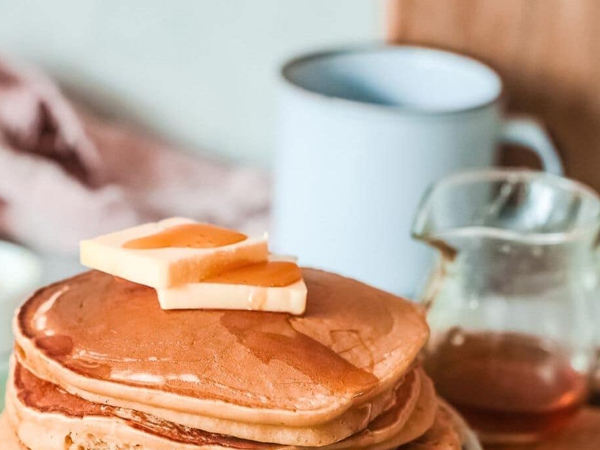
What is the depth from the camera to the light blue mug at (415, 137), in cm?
92.3
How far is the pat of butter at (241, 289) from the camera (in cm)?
73.2
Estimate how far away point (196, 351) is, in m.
0.718
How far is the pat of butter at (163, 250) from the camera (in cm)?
74.4
